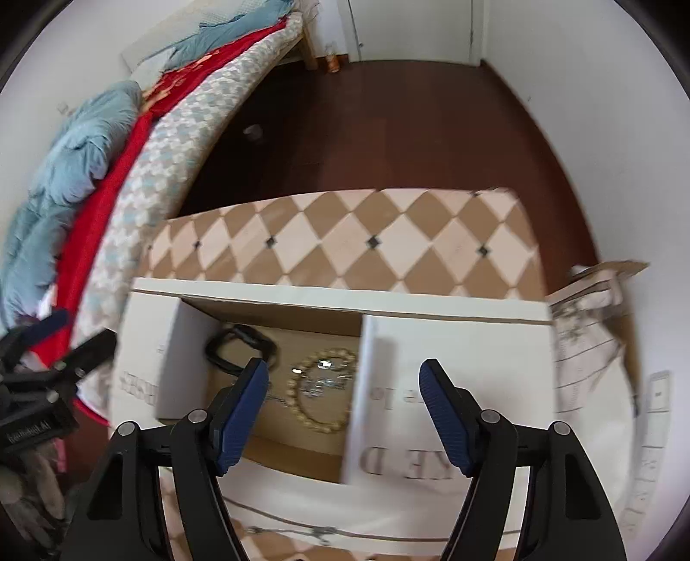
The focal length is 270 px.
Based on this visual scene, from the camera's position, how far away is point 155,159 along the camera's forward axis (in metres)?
0.445

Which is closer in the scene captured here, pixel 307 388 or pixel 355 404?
pixel 355 404

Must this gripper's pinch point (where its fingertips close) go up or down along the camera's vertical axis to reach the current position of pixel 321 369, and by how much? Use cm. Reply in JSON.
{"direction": "down", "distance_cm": 3.4}

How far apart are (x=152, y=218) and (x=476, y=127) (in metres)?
1.281

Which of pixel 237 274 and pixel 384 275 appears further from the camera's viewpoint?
pixel 237 274

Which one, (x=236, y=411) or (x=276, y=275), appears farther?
(x=276, y=275)

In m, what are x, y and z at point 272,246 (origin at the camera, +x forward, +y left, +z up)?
(0.300, 0.082, 0.055)

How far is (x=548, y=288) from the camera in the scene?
65.4 cm

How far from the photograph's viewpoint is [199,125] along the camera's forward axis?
513mm

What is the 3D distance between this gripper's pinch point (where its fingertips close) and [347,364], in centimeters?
11.2

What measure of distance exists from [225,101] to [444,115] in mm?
966

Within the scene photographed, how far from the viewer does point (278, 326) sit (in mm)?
252

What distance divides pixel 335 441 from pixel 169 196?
0.550 m

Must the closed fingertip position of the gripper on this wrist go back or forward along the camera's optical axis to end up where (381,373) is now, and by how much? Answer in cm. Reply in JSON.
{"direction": "forward", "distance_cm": 10.2}

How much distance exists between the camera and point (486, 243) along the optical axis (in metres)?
0.257

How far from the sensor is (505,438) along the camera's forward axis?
0.198 feet

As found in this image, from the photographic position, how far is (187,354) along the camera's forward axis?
224 millimetres

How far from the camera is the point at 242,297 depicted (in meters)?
0.284

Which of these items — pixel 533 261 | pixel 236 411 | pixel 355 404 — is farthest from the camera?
pixel 533 261

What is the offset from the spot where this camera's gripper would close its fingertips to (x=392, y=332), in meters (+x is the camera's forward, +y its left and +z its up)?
(0.114, -0.044, 0.001)

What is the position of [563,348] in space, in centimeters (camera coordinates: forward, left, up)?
(40.0, -45.5, -11.2)

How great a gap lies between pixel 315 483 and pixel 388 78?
1787 millimetres

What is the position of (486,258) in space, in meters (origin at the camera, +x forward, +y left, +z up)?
(0.251, -0.151, 0.037)

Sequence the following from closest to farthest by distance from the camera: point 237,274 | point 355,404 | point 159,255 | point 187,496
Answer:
point 187,496 < point 355,404 < point 237,274 < point 159,255

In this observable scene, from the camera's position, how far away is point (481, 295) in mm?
239

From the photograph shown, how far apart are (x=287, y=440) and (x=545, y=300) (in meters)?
0.299

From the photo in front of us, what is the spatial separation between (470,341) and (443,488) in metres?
0.142
